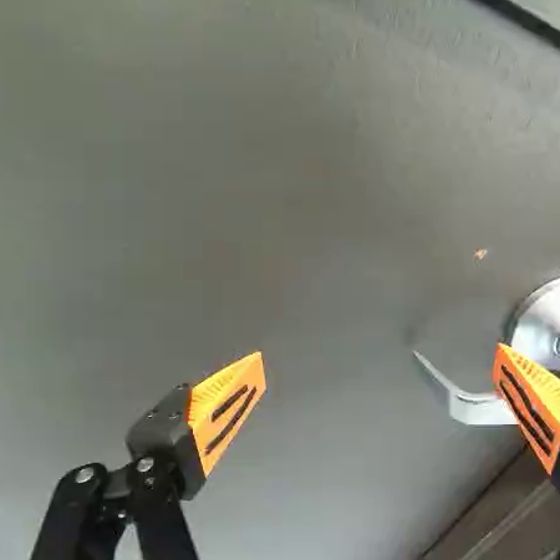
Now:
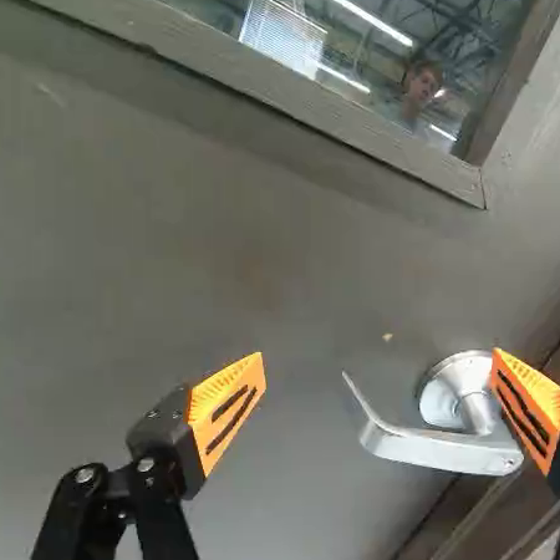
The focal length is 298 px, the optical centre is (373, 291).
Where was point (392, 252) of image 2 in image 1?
[495, 137]
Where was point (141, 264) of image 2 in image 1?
[200, 152]
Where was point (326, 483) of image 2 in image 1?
[394, 430]
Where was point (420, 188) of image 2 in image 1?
[539, 42]
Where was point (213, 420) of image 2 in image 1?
on the gripper
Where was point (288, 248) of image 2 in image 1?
[368, 131]
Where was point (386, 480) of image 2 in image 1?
[458, 432]
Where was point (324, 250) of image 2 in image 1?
[411, 134]
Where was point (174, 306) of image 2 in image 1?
[238, 208]
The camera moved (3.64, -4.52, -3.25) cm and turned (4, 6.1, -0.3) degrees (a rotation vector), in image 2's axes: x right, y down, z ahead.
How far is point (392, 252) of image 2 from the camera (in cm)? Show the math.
Match in image 1: (495, 137)
Lens distortion: small
Corrected for the turn = (495, 137) rotated by (-4, -6.1, 0.3) degrees = (457, 168)
Parallax in y = 168 - 252 = -84 px
Pixels from centre = 168 - 291 = -123 px
Depth = (focal length · move down - pixels from centre · move ahead) / parallax = (298 · (-4.52) - (-123) · (-3.25)) / (-84) = (-1346.96 - 399.75) / (-84) = -1746.71 / (-84) = 20.8 cm
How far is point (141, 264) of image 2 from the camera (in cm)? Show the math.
Match in image 1: (200, 152)
Lens distortion: small
Corrected for the turn = (200, 152) rotated by (-4, -6.1, 0.3) degrees = (162, 167)
Parallax in y = 167 - 264 = -97 px
Pixels from centre = 167 - 291 = -124 px
Depth = (focal length · move down - pixels from centre · move ahead) / parallax = (298 · (-4.52) - (-124) · (-3.25)) / (-97) = (-1346.96 - 403) / (-97) = -1749.96 / (-97) = 18.0 cm
